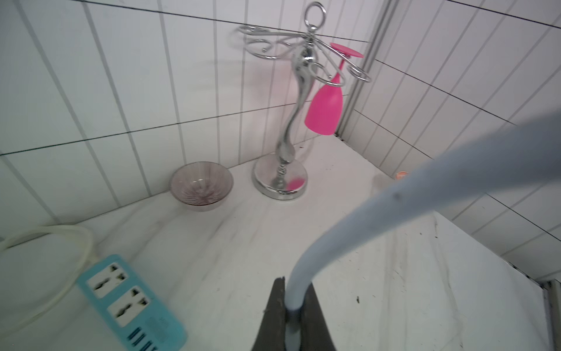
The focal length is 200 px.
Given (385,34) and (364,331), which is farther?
(385,34)

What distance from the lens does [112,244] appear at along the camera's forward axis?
1.036 ft

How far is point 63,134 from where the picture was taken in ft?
0.879

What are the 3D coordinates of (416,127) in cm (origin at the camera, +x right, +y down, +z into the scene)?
(39.7, -14.4, 62.1)

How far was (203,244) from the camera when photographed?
351 mm

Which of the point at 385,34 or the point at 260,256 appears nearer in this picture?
the point at 260,256

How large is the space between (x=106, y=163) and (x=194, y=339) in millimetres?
289

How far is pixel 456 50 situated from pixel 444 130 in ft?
0.632

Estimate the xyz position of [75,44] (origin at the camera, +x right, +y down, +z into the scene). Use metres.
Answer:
(-0.254, -0.146, 0.232)

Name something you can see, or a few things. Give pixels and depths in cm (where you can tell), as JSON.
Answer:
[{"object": "glass bowl", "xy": [200, 185]}, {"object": "cord", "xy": [394, 206]}, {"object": "turquoise strip", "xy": [131, 303], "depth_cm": 24.8}, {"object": "chrome rack", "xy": [292, 121]}]

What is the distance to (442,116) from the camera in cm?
56.7

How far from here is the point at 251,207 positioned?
0.433 metres

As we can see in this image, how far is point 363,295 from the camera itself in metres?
0.359

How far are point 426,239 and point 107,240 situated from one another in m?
0.665

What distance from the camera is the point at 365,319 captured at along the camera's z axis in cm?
33.1

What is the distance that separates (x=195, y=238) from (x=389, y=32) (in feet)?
2.419

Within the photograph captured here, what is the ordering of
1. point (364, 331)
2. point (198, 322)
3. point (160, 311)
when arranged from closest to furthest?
point (160, 311) → point (198, 322) → point (364, 331)

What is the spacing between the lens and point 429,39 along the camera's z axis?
535 millimetres
